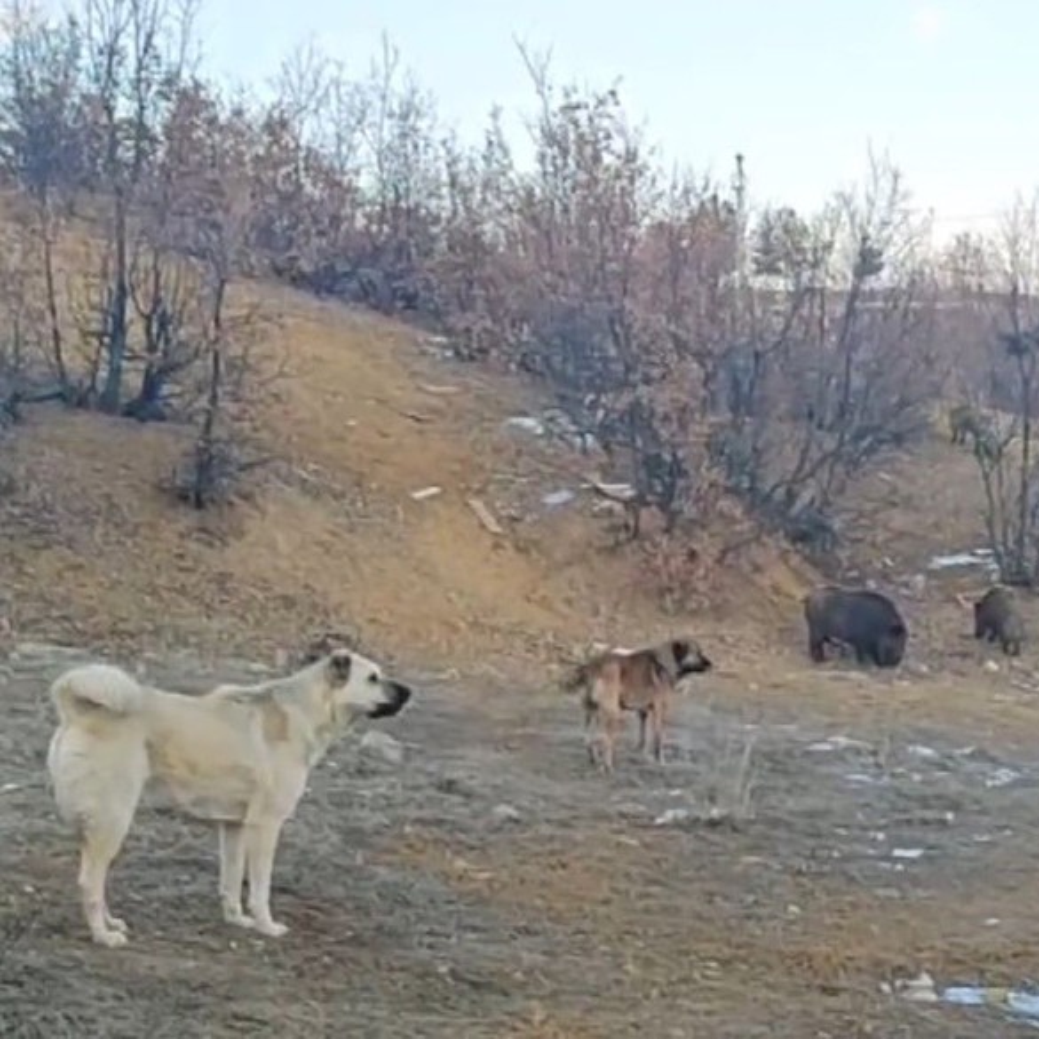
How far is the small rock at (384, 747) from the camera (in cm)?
1099.2
